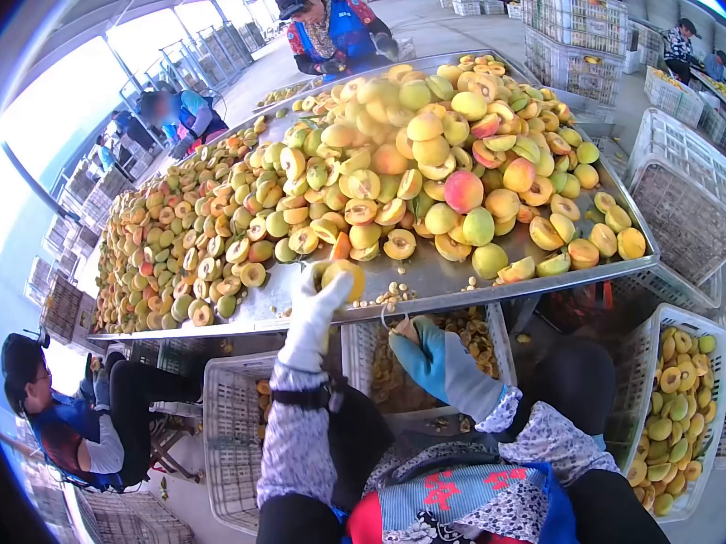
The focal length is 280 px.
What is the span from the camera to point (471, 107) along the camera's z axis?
40.4cm

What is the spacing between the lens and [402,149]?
1.494 feet

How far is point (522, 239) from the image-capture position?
1.484 ft

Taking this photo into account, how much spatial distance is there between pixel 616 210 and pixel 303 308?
57.8 cm

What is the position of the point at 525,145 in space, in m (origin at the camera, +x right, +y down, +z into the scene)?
(0.273, -0.222, 0.383)

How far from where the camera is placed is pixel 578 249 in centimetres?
34.9

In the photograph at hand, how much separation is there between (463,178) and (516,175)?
0.099 metres

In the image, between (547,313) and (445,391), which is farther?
(547,313)

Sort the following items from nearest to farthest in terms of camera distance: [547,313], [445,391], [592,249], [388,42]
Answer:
1. [445,391]
2. [592,249]
3. [547,313]
4. [388,42]

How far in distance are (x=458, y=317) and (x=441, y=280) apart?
11.54 inches

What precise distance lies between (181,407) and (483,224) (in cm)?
122.7

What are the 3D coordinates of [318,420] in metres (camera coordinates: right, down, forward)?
(-0.064, 0.197, 0.334)

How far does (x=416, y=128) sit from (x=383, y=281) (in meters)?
0.279

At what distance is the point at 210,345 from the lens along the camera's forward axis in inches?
45.86

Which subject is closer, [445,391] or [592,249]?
[445,391]

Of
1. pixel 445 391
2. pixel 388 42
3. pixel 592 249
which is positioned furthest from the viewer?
pixel 388 42

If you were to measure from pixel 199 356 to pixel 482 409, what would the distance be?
47.30 inches

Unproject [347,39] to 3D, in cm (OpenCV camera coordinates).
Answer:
(-10.9, -110.3, 97.9)

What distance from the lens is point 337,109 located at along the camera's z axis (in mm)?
546

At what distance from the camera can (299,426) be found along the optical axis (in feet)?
1.018

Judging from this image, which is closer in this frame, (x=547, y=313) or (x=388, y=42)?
(x=547, y=313)

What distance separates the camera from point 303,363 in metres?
0.346

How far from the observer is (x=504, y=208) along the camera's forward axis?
0.419 metres
